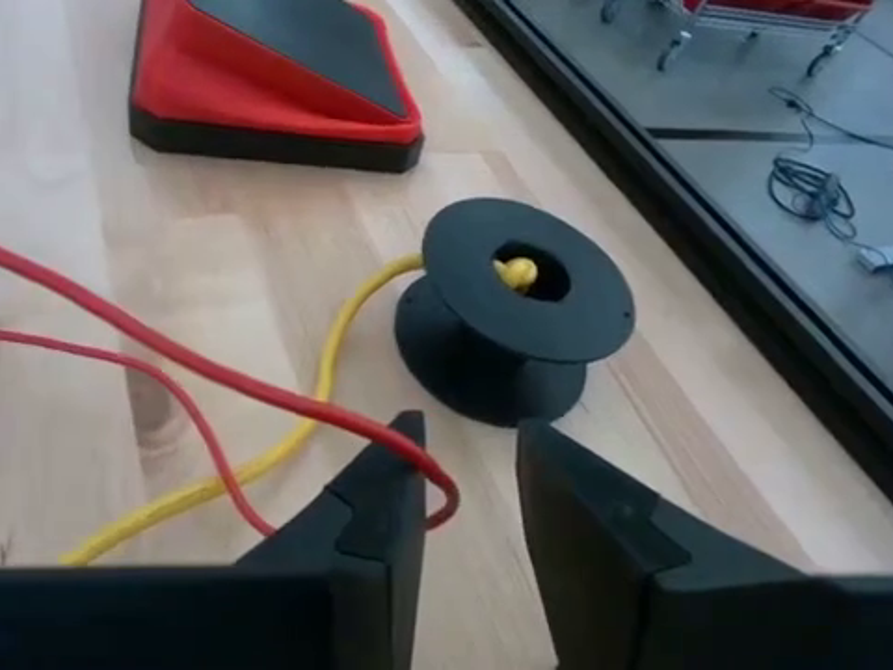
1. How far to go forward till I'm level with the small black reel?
approximately 2.0 inches
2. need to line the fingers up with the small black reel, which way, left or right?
right
